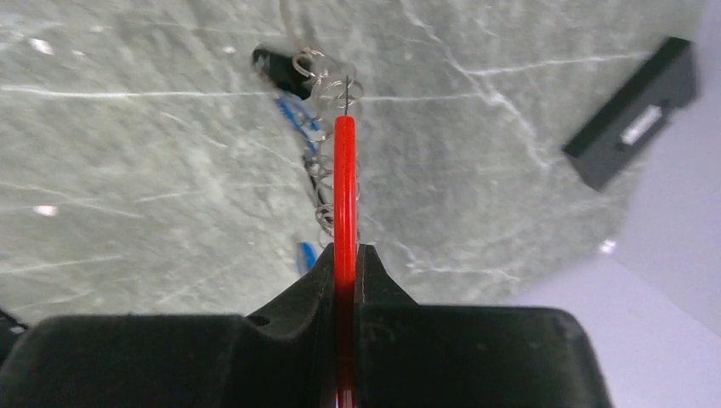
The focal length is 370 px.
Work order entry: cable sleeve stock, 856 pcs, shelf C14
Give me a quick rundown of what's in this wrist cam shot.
A dark gripper holds a thin red object over a grey marbled surface, with a clear coiled cord, some black and blue items, and a black block near a white edge on the right.

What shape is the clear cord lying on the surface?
Coiled, like a spiral

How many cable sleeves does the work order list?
856 pcs

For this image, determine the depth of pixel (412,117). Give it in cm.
32.0 cm

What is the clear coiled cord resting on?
The grey marbled surface

